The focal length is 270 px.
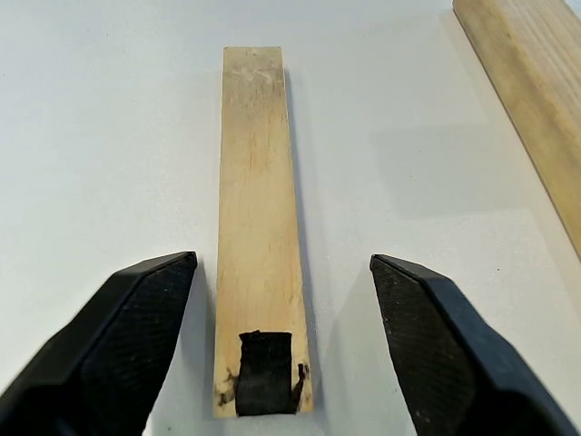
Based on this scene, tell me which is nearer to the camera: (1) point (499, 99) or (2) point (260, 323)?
(2) point (260, 323)

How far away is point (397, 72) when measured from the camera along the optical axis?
0.148 m

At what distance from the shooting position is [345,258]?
0.108 meters

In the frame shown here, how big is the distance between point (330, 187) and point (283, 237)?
4.1 centimetres

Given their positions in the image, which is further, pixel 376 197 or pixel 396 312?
pixel 376 197

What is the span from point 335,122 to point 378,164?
30 millimetres

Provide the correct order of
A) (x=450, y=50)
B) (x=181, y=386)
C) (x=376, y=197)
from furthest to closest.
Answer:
(x=450, y=50) > (x=376, y=197) > (x=181, y=386)

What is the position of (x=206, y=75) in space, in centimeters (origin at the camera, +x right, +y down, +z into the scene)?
(-4.3, -8.3, 14.2)

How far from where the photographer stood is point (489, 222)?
11.6cm

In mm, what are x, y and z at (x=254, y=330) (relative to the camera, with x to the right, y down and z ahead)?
(-11, 27, 82)

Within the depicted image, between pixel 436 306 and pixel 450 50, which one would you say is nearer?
pixel 436 306

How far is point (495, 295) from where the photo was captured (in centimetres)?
10.5

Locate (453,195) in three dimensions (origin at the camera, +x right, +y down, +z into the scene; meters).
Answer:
(0.071, -0.018, 0.120)

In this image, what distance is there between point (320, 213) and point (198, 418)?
8.4 cm

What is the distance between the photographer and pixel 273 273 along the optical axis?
89mm

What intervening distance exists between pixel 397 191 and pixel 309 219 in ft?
0.135

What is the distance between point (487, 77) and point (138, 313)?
19.5 cm

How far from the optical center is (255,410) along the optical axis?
74 millimetres

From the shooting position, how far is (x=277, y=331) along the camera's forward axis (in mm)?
81

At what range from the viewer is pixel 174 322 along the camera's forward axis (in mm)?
81

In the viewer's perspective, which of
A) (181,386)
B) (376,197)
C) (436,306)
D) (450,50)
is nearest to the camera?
(436,306)

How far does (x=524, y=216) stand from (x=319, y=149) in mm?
93

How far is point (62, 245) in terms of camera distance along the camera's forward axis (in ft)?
0.351
